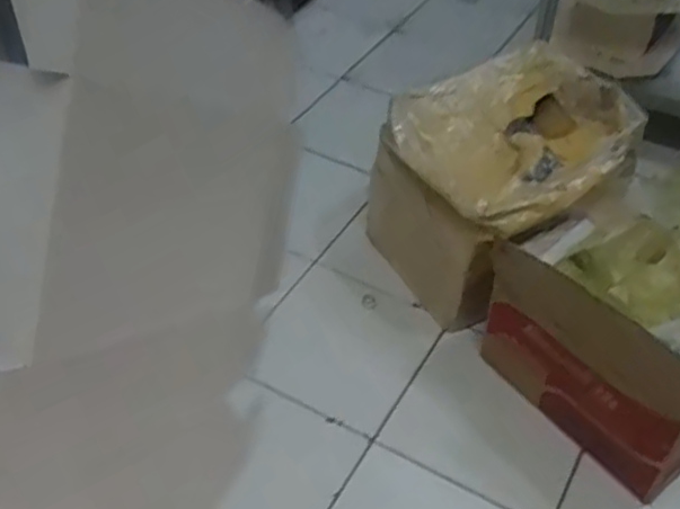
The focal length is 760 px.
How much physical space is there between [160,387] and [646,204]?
1421 millimetres

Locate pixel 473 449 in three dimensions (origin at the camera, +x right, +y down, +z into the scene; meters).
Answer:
(0.217, 0.319, 1.237)

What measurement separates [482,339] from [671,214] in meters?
0.56

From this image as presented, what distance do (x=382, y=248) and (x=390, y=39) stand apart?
642 mm

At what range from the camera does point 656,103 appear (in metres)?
1.60

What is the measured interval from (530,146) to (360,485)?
611mm

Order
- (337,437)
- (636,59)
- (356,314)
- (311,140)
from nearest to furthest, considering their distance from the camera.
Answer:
(337,437), (356,314), (636,59), (311,140)

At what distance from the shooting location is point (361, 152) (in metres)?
1.98

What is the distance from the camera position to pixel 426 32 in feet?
6.22

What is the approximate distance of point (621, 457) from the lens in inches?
43.55

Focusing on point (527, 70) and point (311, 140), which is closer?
point (527, 70)

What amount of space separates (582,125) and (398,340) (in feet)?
1.55

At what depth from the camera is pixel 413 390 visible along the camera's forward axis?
4.122ft

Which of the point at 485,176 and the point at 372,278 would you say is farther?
the point at 372,278

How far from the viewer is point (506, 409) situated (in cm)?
128.2

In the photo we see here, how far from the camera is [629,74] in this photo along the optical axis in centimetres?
158.6

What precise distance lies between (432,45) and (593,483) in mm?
1173

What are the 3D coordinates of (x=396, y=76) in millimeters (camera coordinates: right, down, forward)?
(140, -444, 1887)

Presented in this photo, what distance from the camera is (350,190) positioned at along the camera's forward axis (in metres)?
1.42

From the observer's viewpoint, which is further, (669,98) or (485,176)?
(669,98)

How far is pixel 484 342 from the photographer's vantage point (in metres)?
1.28

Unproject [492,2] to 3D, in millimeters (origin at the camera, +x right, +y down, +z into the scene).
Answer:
(404, -668, 2011)

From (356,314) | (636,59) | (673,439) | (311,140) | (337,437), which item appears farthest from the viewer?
(311,140)
